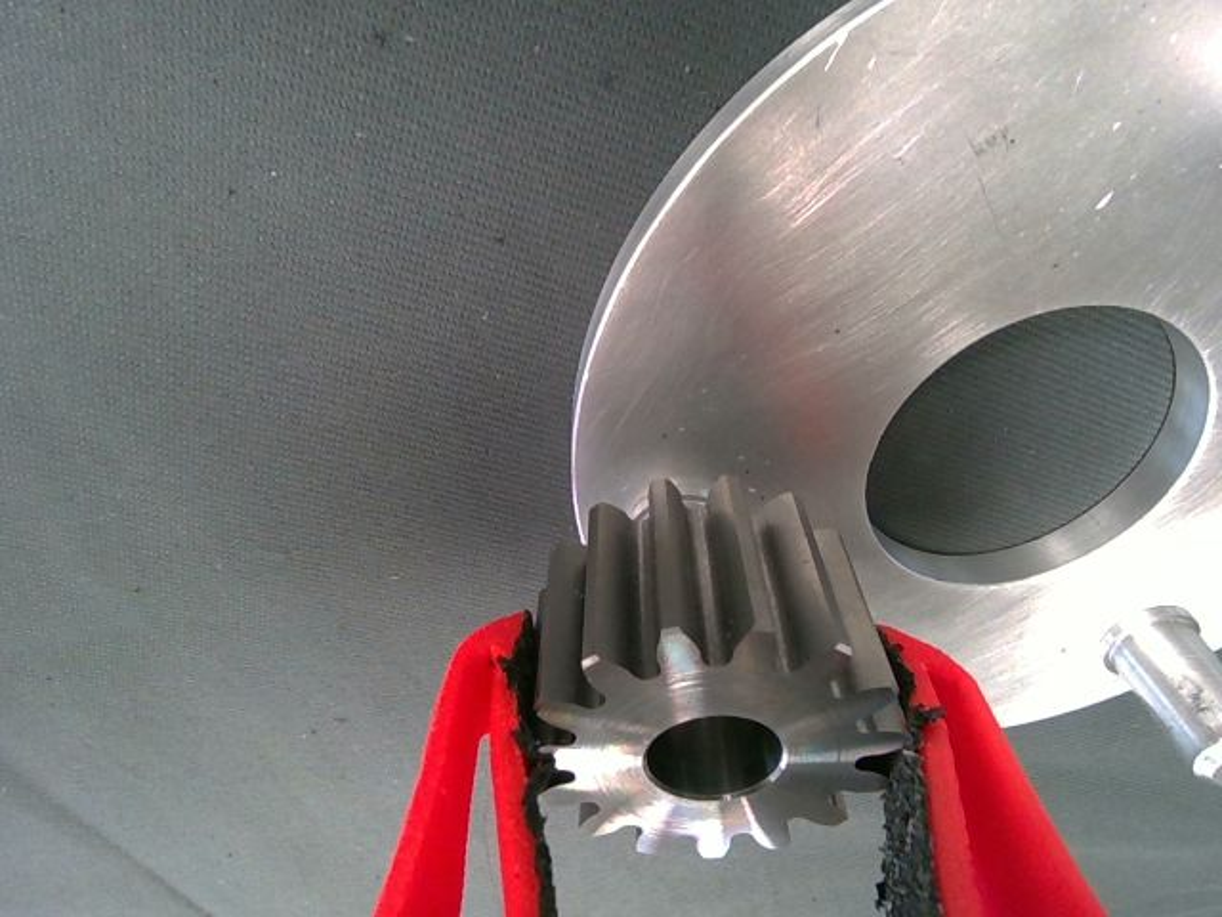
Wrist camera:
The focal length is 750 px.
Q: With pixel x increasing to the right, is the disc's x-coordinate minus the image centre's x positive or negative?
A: positive
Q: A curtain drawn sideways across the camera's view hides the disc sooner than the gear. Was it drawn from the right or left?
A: right
